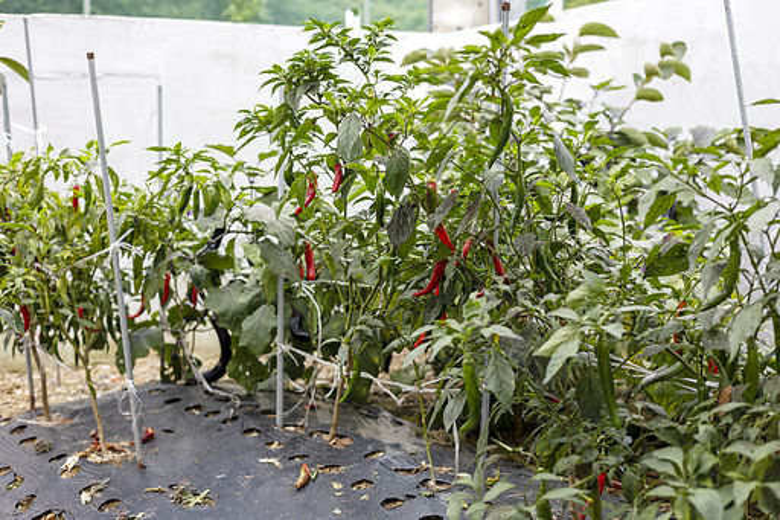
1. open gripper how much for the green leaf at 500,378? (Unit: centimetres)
Maybe 4.1 cm.
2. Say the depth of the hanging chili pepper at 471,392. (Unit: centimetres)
The camera is 115.4 cm from the hanging chili pepper at 471,392.
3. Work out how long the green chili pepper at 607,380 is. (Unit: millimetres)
close to 133 mm
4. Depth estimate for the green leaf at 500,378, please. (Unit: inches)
It's roughly 44.8 in from the lens.
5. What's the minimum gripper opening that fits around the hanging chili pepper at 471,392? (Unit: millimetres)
It measures about 18 mm.
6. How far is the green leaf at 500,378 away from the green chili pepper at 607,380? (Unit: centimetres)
Straight line: 15.2 cm.
